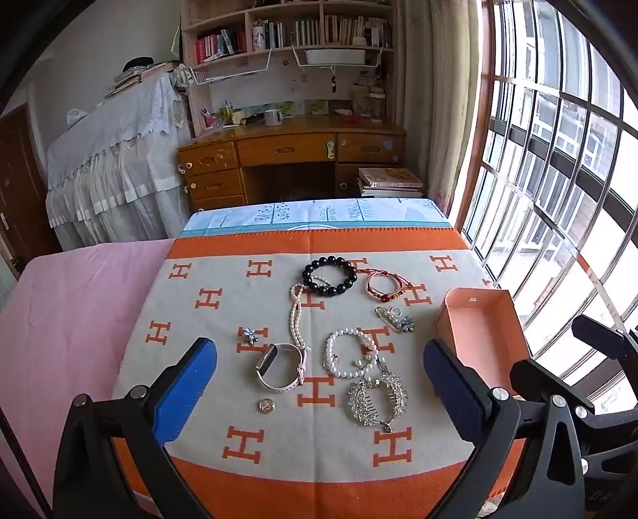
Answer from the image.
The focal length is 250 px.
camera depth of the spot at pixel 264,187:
141.7 centimeters.
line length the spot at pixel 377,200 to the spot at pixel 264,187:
99.8 centimeters.
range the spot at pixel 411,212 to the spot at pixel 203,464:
63.0 centimeters.
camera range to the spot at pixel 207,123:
126.2 centimeters.
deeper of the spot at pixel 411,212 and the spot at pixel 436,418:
The spot at pixel 411,212.
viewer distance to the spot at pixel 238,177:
118.4 centimeters.
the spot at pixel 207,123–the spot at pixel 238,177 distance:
55.2 centimeters.
